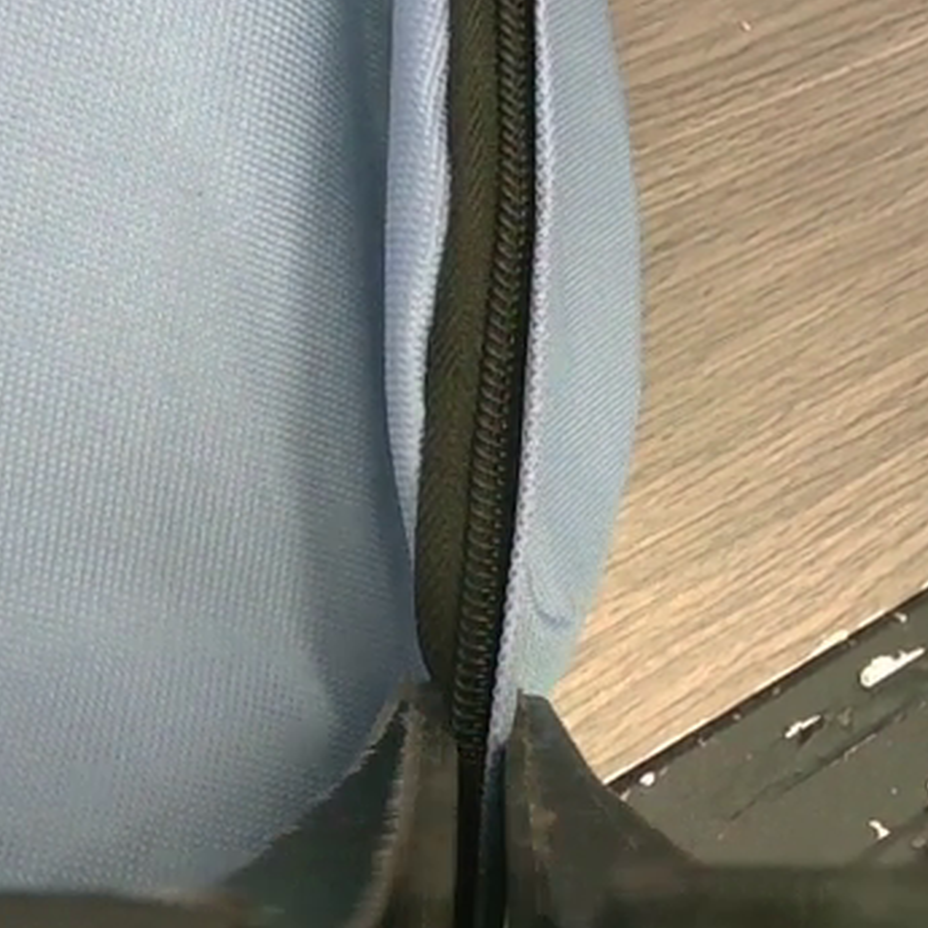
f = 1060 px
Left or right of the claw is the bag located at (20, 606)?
left

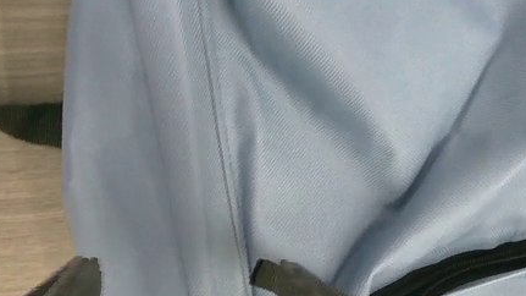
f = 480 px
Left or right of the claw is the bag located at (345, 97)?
right

